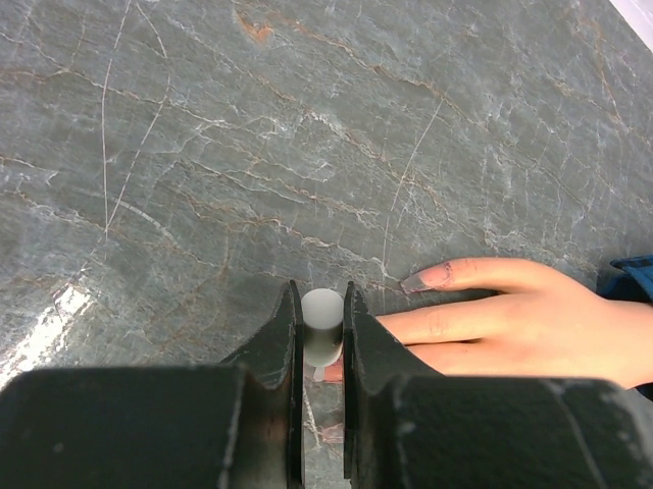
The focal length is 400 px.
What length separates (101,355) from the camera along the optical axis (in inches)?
5.87

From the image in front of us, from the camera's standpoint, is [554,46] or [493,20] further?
[554,46]

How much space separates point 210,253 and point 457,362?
0.391 feet

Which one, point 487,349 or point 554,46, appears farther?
point 554,46

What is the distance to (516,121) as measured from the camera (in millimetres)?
261

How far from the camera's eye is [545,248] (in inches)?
9.92

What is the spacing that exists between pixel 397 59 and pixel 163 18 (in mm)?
125

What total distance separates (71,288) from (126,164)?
0.176ft

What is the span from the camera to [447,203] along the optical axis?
22.7 centimetres

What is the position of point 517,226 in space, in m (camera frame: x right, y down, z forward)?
(0.114, -0.012, 0.246)

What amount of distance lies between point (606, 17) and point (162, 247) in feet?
1.270

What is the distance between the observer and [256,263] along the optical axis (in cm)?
17.8

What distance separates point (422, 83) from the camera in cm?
23.5

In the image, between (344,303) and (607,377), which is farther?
(607,377)

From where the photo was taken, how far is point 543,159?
0.872ft

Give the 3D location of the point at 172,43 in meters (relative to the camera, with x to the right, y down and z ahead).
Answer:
(-0.072, -0.092, 0.180)

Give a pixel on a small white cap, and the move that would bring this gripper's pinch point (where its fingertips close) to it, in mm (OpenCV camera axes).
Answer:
(323, 309), offset (-1, 1, -23)

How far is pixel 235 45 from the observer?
0.630 ft
